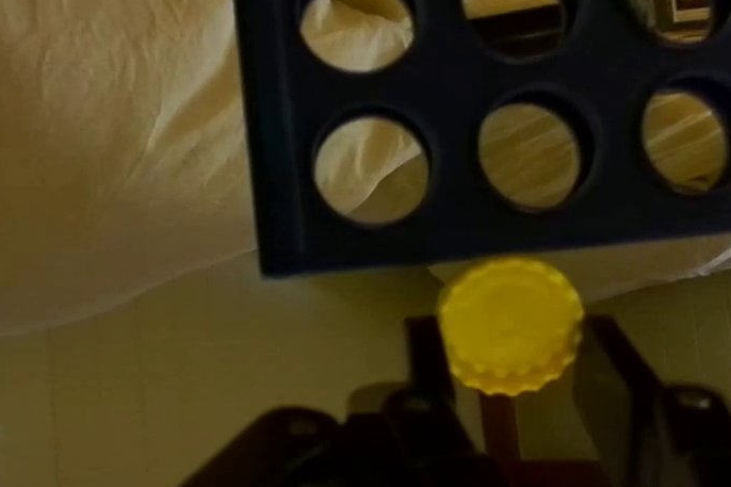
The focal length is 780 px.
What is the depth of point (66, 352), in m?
1.317
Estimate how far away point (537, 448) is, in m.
2.155
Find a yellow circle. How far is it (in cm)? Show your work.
Pixel: (509, 315)
Edges: (496, 260), (530, 390)
Size in the image = √((530 - 496)² + (390 - 260)²) = 134 px
Real size ≈ 2.8 cm
Distance = focal length × real size / size in the image = 780 × 2.8 / 134 = 16.3 cm
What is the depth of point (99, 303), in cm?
56.2
